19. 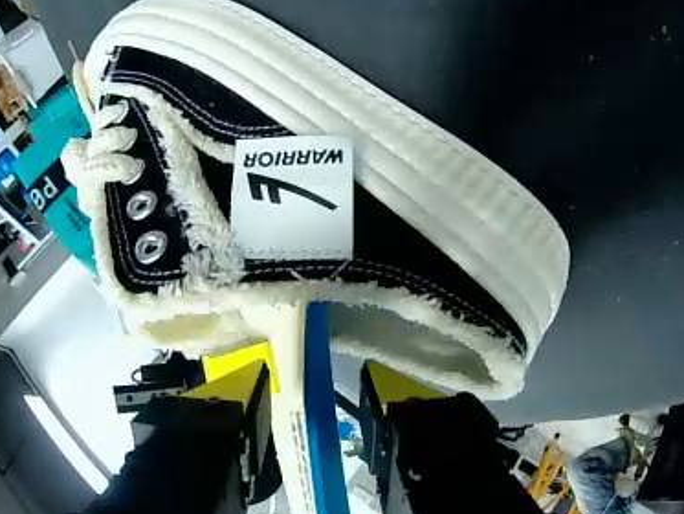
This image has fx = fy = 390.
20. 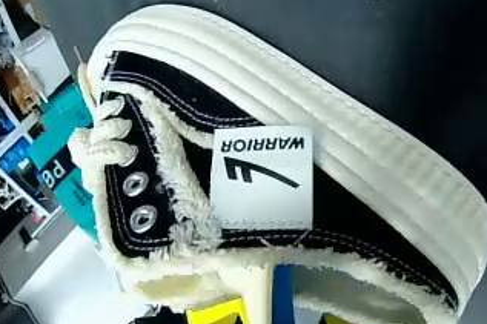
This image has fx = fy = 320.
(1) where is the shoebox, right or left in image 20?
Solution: Left
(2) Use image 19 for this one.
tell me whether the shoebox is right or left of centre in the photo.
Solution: Left
